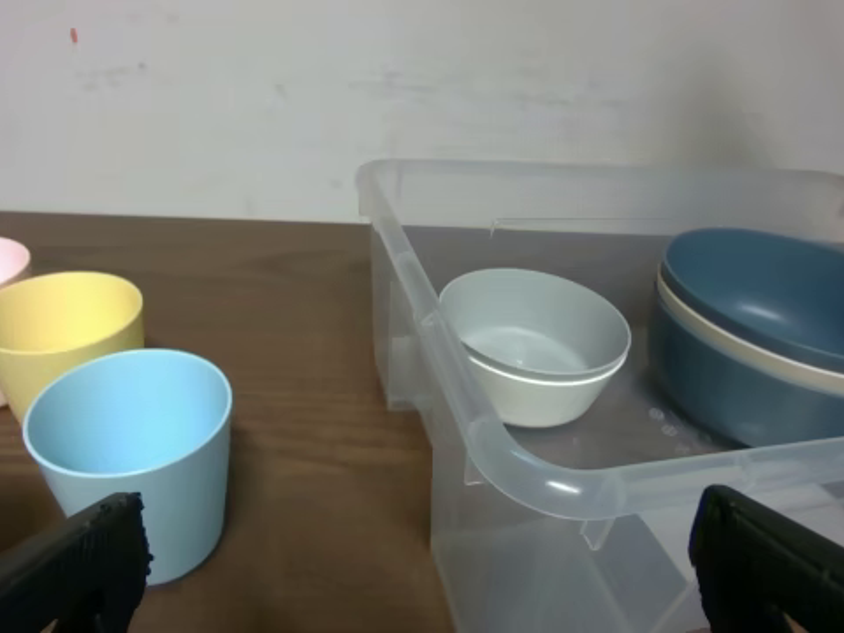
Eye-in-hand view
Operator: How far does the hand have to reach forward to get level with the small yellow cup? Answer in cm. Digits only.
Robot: 21.0
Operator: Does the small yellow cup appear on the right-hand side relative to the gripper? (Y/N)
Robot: N
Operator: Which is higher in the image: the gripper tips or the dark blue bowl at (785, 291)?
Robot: the dark blue bowl at (785, 291)
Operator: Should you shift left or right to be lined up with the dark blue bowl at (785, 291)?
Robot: right
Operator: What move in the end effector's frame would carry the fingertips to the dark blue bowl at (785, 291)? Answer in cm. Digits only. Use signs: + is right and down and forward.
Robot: 28.0, 9.5, 31.7
